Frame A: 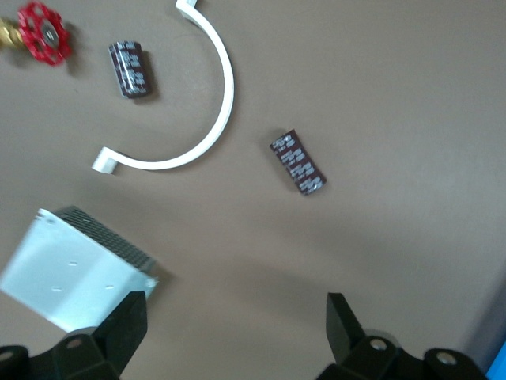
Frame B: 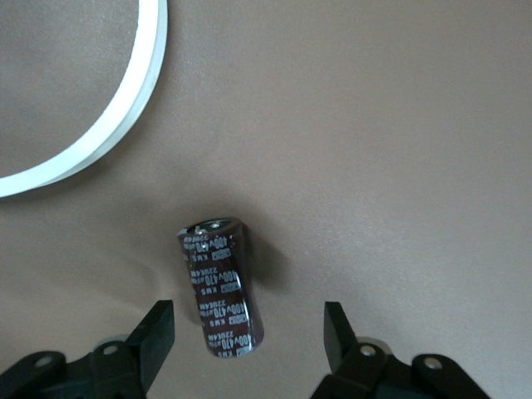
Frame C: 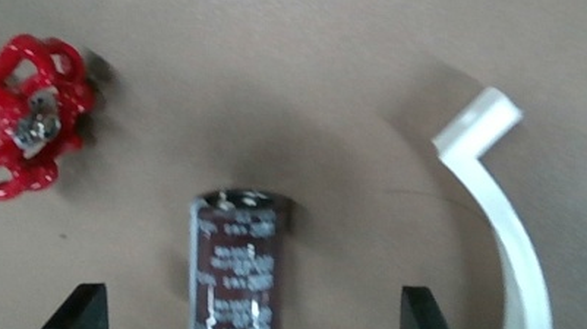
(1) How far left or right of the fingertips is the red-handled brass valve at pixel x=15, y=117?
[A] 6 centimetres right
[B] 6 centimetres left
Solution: [B] 6 centimetres left
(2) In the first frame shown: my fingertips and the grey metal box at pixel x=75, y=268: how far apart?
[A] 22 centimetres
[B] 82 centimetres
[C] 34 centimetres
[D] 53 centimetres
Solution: [A] 22 centimetres
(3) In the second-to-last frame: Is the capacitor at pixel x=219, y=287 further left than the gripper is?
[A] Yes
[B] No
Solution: [A] Yes
